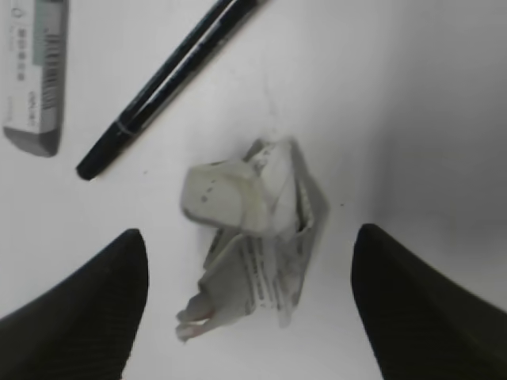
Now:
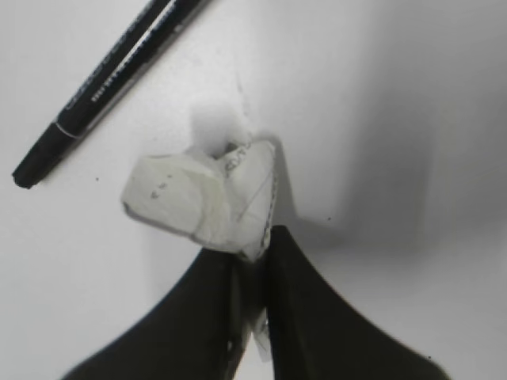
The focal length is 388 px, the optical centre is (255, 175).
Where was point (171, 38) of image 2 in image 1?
[214, 51]
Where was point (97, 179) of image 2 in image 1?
[145, 172]
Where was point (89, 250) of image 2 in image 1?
hidden
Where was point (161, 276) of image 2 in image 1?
[196, 261]
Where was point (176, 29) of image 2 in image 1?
[219, 43]
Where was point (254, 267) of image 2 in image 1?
moved
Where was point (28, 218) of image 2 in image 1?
[84, 208]
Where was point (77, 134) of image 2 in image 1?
[133, 132]
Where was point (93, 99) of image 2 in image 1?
[149, 101]
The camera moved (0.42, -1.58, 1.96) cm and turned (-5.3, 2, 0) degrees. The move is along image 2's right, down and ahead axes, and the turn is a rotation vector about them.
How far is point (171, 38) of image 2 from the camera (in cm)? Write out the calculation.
Same point in image 1: (214, 51)
Lens distortion: small
Without the rotation = (214, 51) rotated by (5.3, -2, 0) degrees = (199, 9)
Disparity in y = 9 - 38 = -29 px
Pixels from centre = 9 - 175 = -166 px
Depth = (focal length · move down - pixels from centre · move ahead) / disparity = (388 · (-1.58) - (-166) · 1.96) / (-29) = (-613.04 - (-325.36)) / (-29) = -287.68 / (-29) = 9.9 cm
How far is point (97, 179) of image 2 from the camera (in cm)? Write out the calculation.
Same point in image 1: (145, 172)
Lens distortion: small
Without the rotation = (145, 172) rotated by (5.3, -2, 0) degrees = (130, 136)
Disparity in y = 136 - 179 = -43 px
Pixels from centre = 136 - 175 = -39 px
Depth = (focal length · move down - pixels from centre · move ahead) / disparity = (388 · (-1.58) - (-39) · 1.96) / (-43) = (-613.04 - (-76.44)) / (-43) = -536.6 / (-43) = 12.5 cm
